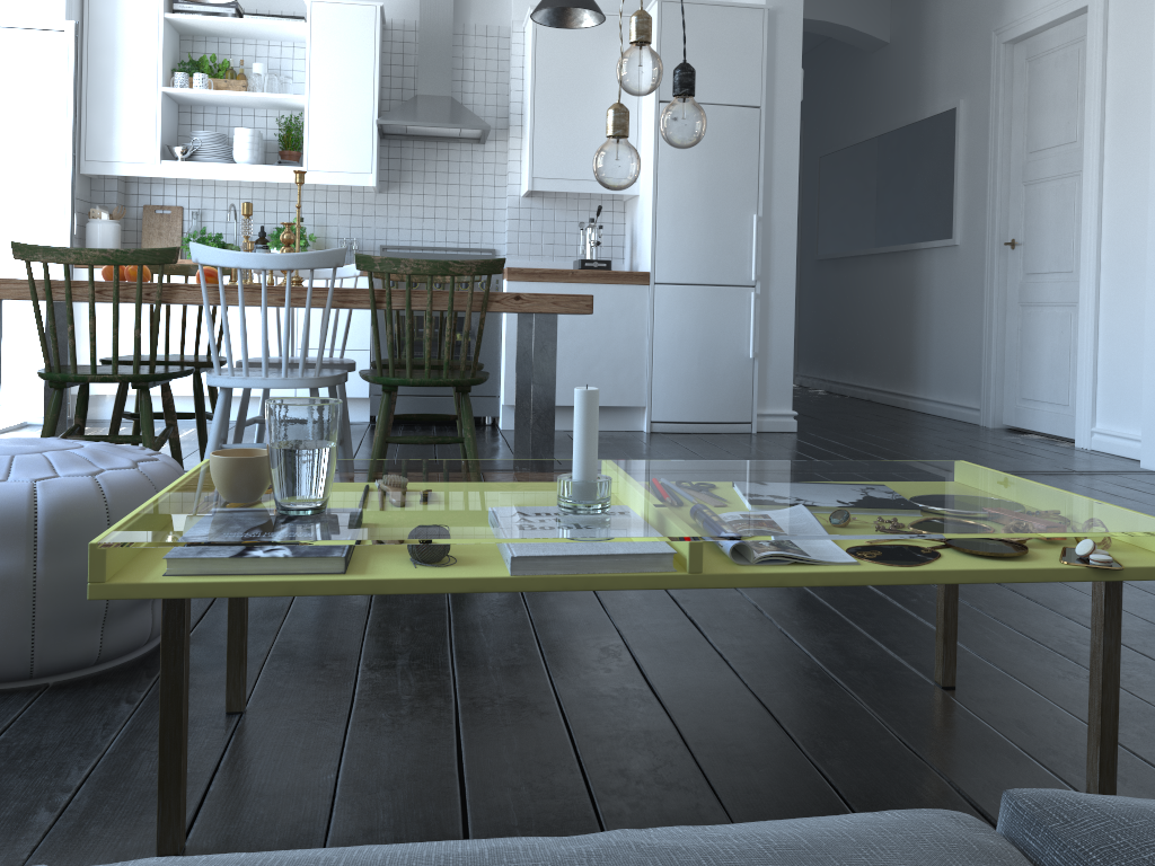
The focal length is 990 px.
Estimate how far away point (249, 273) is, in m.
3.334
